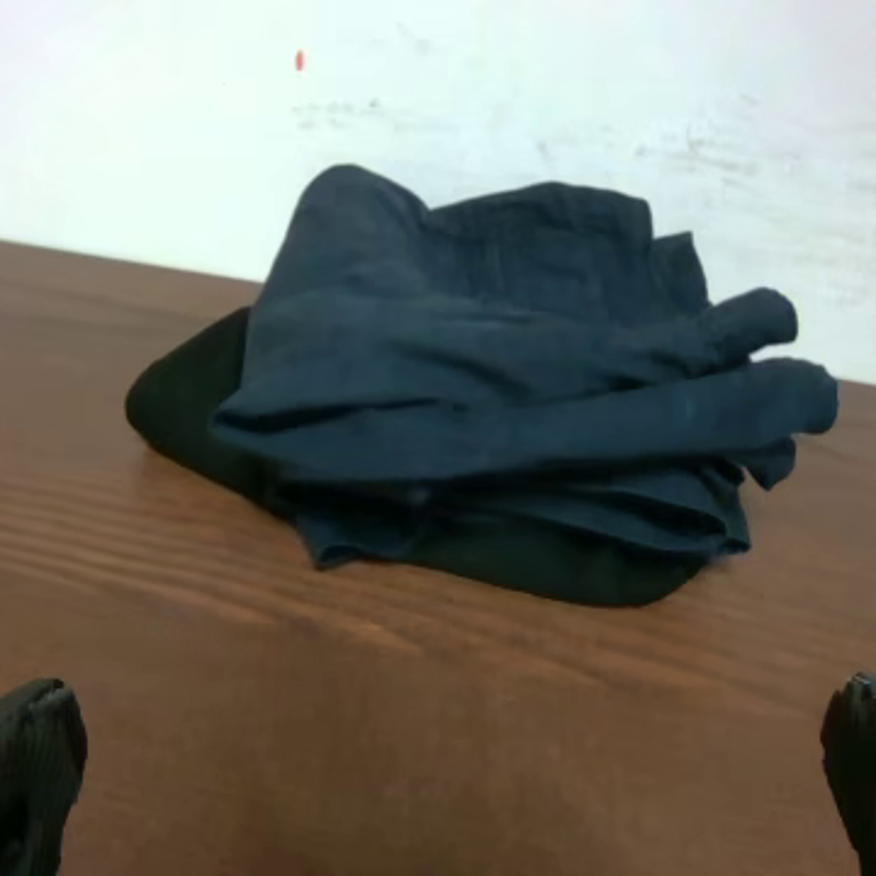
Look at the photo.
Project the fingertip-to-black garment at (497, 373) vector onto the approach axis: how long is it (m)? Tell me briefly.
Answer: About 0.225 m, forward only.
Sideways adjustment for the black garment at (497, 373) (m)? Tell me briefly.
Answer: I'd say 0.016 m to the right.
